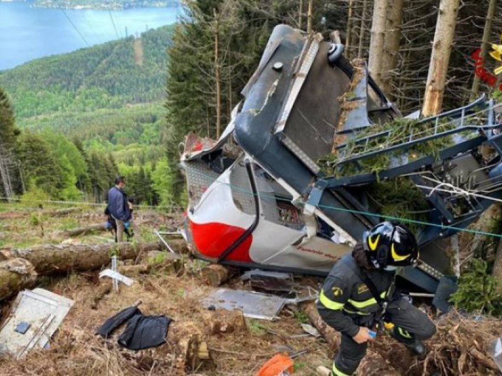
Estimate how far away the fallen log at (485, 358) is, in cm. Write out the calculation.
Edges: (470, 350), (498, 369)
True span ≈ 22.4 cm
Span in pixels = sqrt((498 - 470)^2 + (369 - 350)^2) = 34 px
Focal length ≈ 420 px
Depth = focal length * true span / span in pixels = 420 * 22.4 / 34 = 276.7 cm
